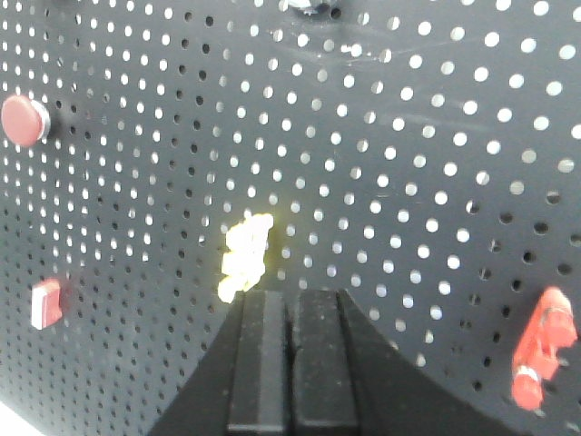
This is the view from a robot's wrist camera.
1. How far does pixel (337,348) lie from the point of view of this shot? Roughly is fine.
Estimated at 0.09 metres.
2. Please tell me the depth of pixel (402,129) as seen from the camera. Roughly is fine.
It's 0.25 metres away.
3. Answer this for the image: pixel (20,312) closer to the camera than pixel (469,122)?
no
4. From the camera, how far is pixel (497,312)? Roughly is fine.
The depth is 0.25 metres.
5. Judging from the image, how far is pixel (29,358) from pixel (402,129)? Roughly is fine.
The distance is about 0.43 metres.
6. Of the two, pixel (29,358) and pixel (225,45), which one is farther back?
That would be pixel (29,358).
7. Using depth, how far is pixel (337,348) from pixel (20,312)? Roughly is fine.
0.46 metres or so.
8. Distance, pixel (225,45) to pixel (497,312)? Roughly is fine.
I get 0.22 metres.
